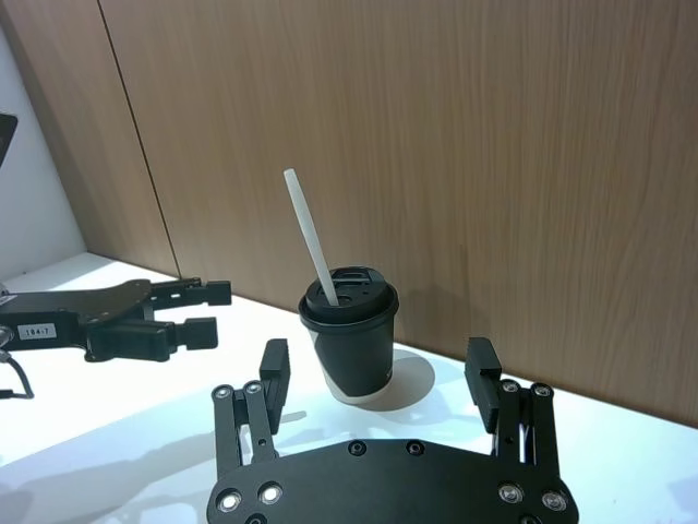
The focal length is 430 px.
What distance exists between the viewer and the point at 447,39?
0.324 metres

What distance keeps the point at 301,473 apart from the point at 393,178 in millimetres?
322

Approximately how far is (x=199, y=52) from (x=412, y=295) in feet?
1.199

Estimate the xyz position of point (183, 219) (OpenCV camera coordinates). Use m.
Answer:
(-0.253, -0.064, 0.648)

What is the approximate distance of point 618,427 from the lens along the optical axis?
0.339 m

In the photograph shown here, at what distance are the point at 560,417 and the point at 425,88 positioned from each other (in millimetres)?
294

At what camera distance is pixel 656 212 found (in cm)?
28.9

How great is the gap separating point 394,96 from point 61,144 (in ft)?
2.424

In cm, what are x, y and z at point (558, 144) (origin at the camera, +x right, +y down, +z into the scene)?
(15.0, -8.5, 30.7)

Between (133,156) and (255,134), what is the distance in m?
0.293

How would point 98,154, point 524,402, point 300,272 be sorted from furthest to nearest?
point 98,154 > point 300,272 > point 524,402

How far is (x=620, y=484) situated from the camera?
0.296 m

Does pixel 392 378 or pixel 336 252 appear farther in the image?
pixel 336 252

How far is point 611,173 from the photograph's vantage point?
0.967ft

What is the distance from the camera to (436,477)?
11.0cm

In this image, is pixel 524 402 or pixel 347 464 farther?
pixel 524 402

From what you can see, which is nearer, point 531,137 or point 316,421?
point 531,137

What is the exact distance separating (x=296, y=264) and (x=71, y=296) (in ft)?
0.903

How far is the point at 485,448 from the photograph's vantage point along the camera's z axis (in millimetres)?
337

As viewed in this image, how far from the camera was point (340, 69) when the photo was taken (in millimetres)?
388

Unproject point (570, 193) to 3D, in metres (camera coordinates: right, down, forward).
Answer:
(0.163, -0.051, 0.316)

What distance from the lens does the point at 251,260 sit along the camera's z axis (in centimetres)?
58.7

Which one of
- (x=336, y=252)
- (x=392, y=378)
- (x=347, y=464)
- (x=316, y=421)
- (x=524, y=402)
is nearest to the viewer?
(x=347, y=464)
